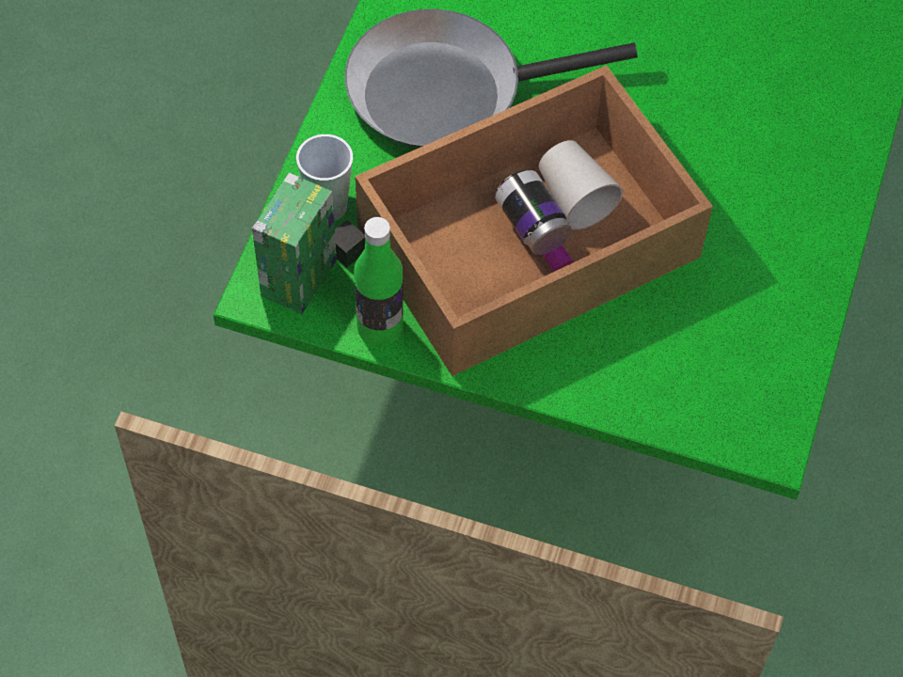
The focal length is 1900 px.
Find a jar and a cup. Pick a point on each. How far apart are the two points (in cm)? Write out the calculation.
Jar: pixel (533, 212), depth ≈ 245.3 cm
Cup: pixel (579, 184), depth ≈ 248.5 cm
Gap across the image ≈ 7.2 cm
Depth gap = 248.5 − 245.3 = 3.2 cm
Distance = √(gap across the image² + depth gap²) = √(7.2² + 3.2²) = 7.9 cm
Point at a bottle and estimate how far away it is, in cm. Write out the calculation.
Position in the image: (378, 287)
Opposite edges: (354, 282), (401, 281)
Span in the image = √((401 − 354)² + (282 − 281)²) = 47 px
Real span ≈ 5.8 cm
Distance from the camera = focal length × real span ÷ span in the image = 1900 × 5.8 ÷ 47 = 234.5 cm
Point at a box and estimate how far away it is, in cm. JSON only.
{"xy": [294, 243], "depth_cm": 234.0}
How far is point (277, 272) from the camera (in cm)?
241.2
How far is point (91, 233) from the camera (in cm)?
344.4
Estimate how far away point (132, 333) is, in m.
3.340
